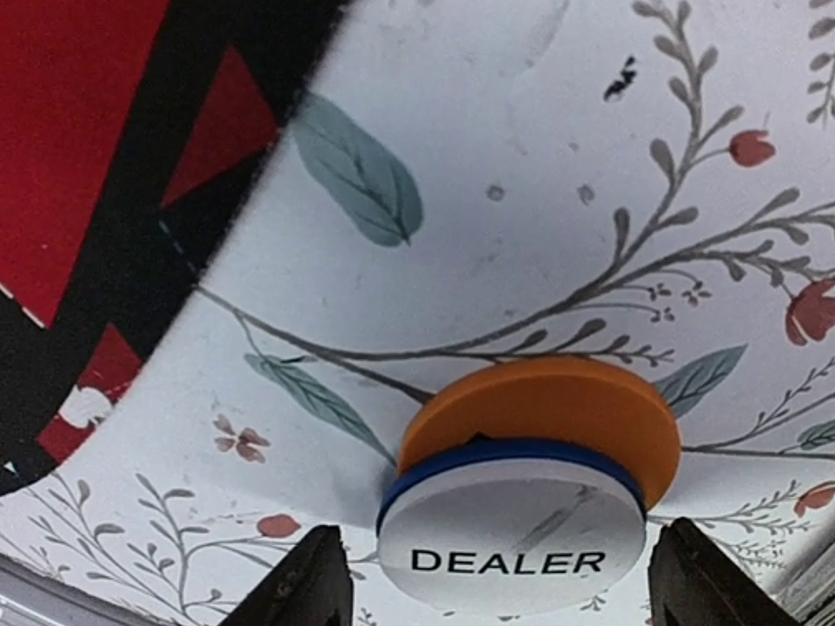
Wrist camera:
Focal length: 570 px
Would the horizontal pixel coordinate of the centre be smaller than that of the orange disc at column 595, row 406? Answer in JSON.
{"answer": "yes"}
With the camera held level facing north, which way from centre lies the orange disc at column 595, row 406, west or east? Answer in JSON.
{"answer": "east"}
